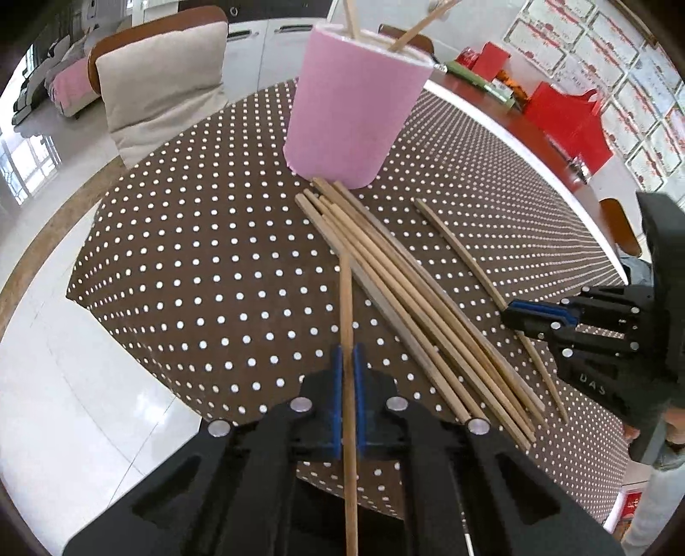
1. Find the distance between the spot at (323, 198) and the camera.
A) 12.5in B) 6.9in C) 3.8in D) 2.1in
B) 6.9in
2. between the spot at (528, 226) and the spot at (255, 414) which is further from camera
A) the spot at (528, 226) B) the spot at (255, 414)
A) the spot at (528, 226)
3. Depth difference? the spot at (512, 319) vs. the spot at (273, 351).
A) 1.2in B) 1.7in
B) 1.7in
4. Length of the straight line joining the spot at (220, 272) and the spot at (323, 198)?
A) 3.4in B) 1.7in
A) 3.4in
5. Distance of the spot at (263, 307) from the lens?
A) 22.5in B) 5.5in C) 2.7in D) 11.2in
B) 5.5in
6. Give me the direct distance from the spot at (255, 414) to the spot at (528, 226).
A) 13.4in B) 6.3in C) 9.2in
A) 13.4in
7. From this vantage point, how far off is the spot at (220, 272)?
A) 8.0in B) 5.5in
B) 5.5in
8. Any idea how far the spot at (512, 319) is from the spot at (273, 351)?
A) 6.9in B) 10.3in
A) 6.9in
